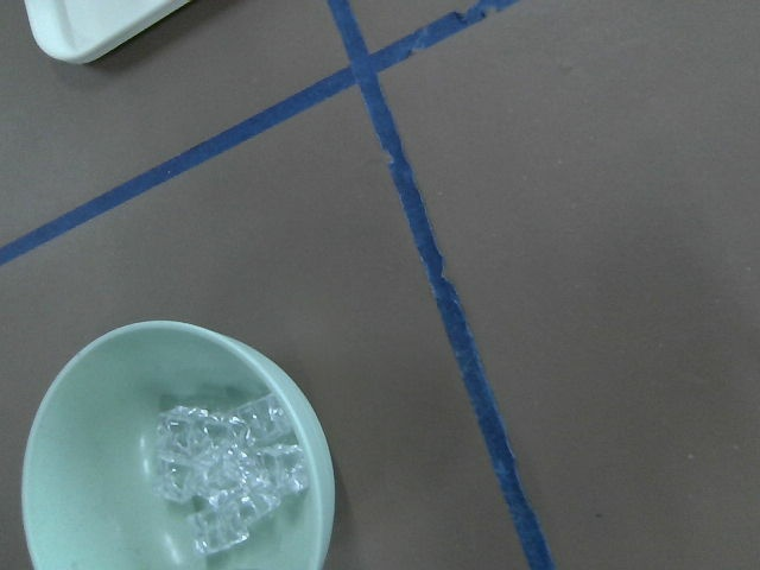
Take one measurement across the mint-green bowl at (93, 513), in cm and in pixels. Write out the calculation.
True size ≈ 12.8 cm
Opposite edges: (27, 445), (327, 445)
Size in pixels = 327 − 27 = 300 px
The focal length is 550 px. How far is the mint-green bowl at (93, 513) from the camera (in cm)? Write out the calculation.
Distance from the camera = focal length × true size / size in pixels = 550 × 12.8 / 300 = 23.5 cm
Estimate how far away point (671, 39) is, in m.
0.217
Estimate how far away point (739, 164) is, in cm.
20.7
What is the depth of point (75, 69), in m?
0.312
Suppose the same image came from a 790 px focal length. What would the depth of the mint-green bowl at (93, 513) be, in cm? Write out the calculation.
Distance from the camera = focal length × true size / size in pixels = 790 × 12.8 / 300 = 33.7 cm
